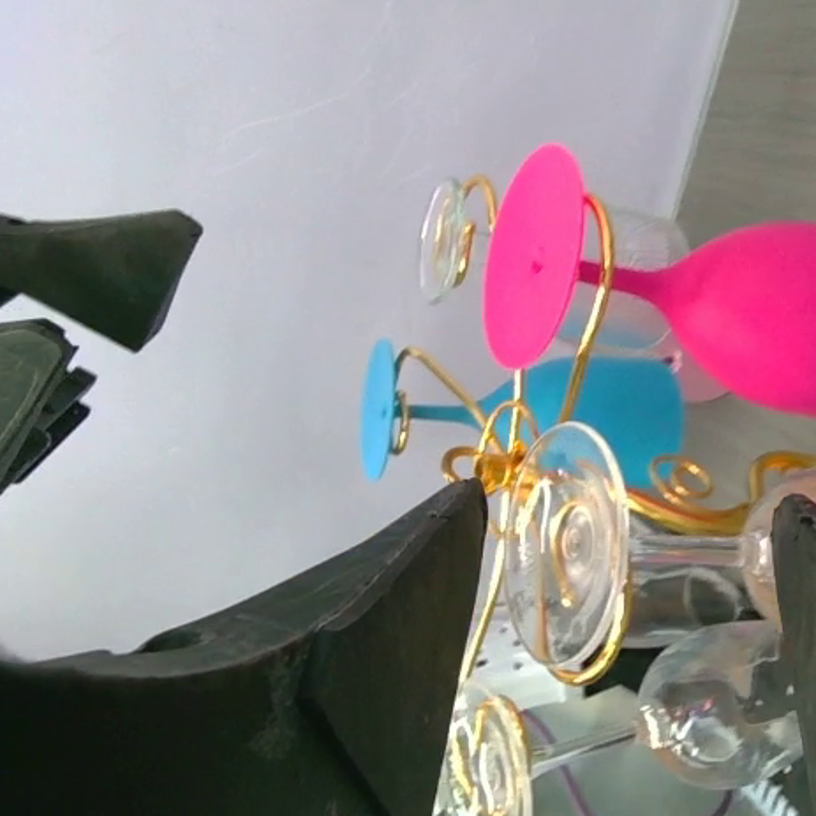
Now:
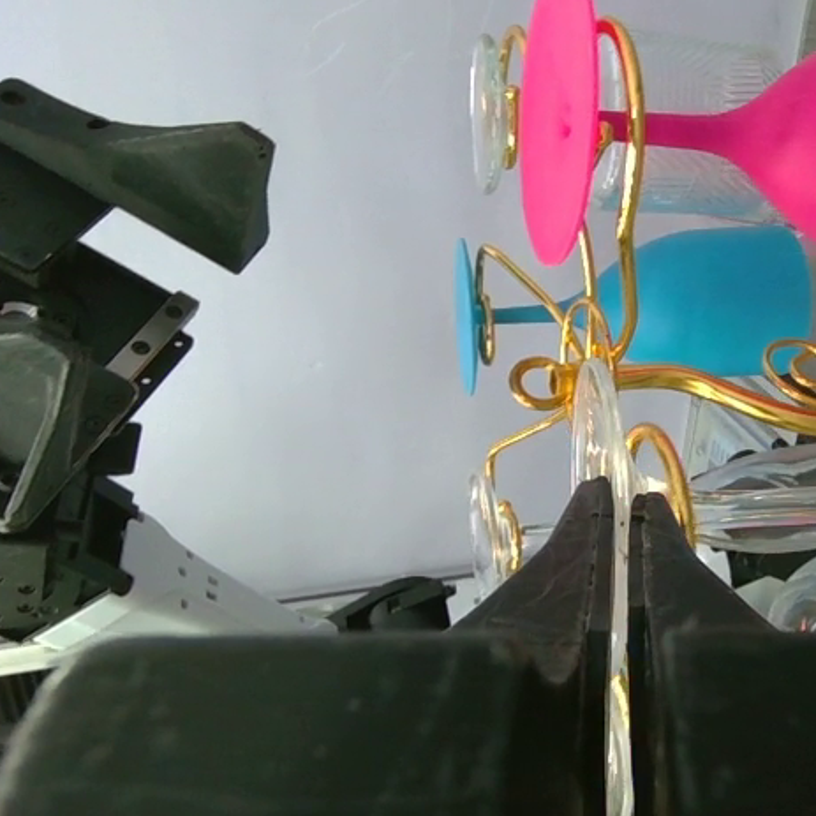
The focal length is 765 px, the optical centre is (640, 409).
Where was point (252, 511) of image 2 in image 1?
[62, 601]
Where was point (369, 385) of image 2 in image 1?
[224, 474]
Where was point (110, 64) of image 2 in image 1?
[14, 128]
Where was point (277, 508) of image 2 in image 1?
[92, 599]
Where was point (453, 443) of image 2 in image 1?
[303, 542]
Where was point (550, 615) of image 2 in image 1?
on the gripper
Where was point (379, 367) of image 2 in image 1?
[238, 457]
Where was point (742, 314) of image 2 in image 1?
[627, 433]
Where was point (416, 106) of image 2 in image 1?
[322, 215]
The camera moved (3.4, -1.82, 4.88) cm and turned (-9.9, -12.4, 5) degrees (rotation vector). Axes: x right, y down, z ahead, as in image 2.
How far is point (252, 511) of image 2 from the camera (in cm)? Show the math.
Same point in image 1: (62, 601)
Lens distortion: too large to triangulate
Estimated depth ≈ 74.4 cm
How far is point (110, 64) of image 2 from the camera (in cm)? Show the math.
Same point in image 1: (14, 128)
Lens distortion: too large to triangulate
Estimated depth ≈ 55.2 cm
